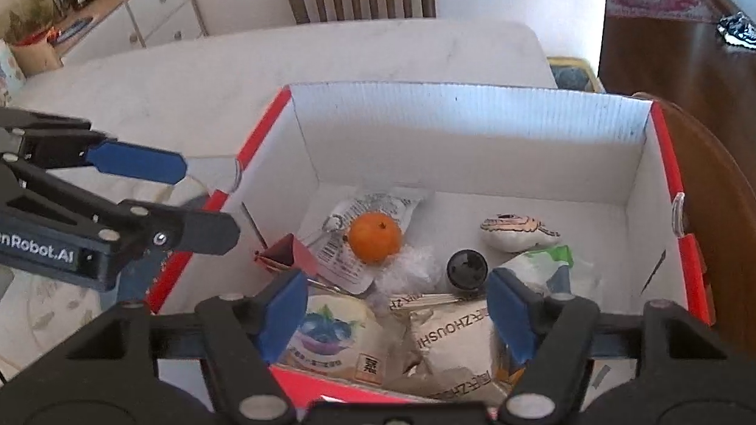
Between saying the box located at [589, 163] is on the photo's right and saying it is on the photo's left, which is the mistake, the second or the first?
the second

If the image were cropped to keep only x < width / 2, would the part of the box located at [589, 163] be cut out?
yes

